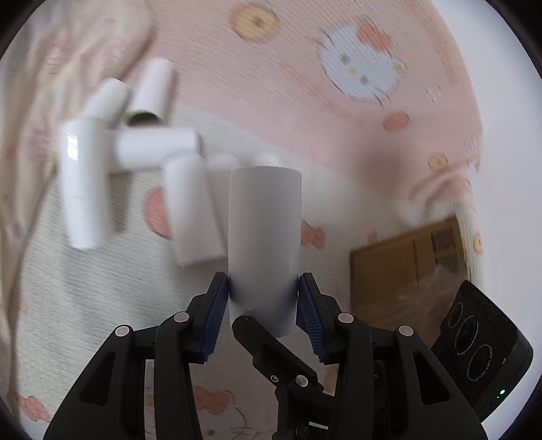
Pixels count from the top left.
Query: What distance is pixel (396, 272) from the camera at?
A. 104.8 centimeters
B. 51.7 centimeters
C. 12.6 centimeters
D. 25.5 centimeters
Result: D
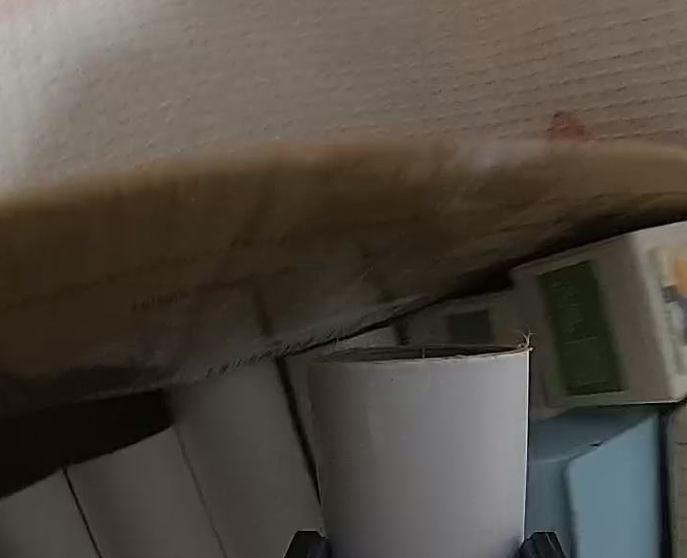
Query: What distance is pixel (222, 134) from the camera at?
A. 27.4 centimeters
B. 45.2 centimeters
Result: A
